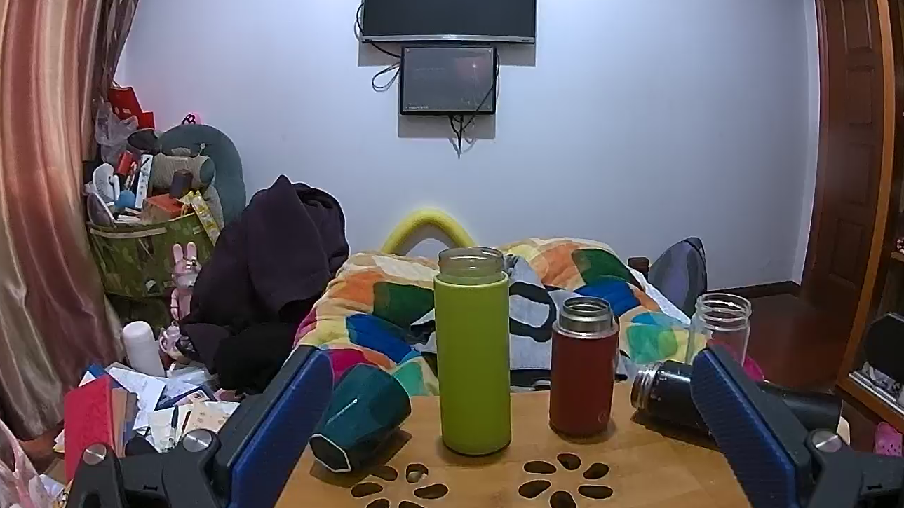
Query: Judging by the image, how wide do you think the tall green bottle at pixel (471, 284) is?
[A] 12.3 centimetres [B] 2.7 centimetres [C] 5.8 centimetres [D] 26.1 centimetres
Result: [C] 5.8 centimetres
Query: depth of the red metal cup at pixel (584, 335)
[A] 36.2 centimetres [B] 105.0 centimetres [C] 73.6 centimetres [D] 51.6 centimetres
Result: [A] 36.2 centimetres
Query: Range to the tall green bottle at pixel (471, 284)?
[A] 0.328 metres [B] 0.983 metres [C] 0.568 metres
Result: [A] 0.328 metres
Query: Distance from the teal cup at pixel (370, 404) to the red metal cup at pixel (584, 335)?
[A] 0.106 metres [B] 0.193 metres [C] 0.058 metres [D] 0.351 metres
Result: [B] 0.193 metres
